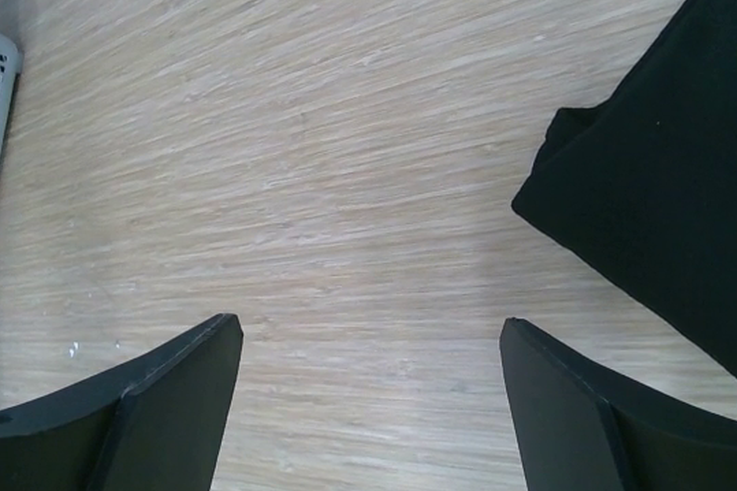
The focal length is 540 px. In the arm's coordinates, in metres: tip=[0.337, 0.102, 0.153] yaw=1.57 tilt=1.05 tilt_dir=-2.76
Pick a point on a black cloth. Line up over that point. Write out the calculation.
Black cloth: pixel (673, 183)
Spot straight below the gripper: (525, 316)
Offset right in the picture ≈ 0.067 m
Offset up in the picture ≈ 0.057 m
Picture right, in the arm's axes = (cos(yaw), sin(yaw)) = (cos(1.57), sin(1.57)) = (0.001, 1.000)
Picture up, in the arm's axes = (-sin(yaw), cos(yaw)) = (-1.000, 0.001)
Move = offset right × picture right + offset up × picture up = 0.067 × (0.001, 1.000) + 0.057 × (-1.000, 0.001) = (-0.057, 0.067) m
New position = tip + move = (0.337, 0.102) + (-0.057, 0.067) = (0.280, 0.169) m
Distance to move = √((-0.057)² + 0.067²) = 0.088 m
Lined up before moving (within 0.02 m)? 0.088 ≥ 0.02, so no
